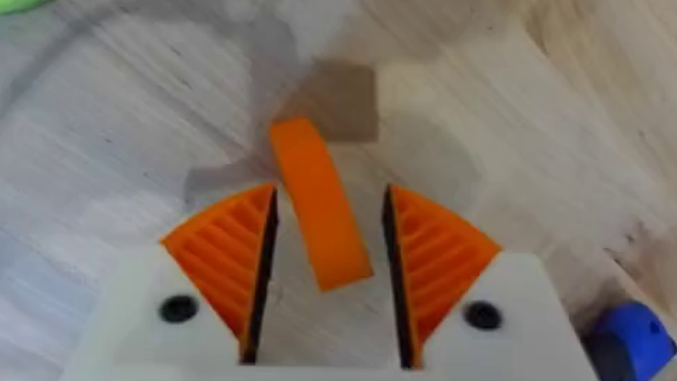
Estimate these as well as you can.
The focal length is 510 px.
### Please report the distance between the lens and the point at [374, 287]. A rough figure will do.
11 inches

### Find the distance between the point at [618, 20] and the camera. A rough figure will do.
10 inches

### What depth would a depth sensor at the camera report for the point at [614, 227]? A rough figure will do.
12 inches

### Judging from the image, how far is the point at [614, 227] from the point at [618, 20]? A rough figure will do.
5 inches

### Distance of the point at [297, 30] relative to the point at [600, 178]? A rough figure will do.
7 inches

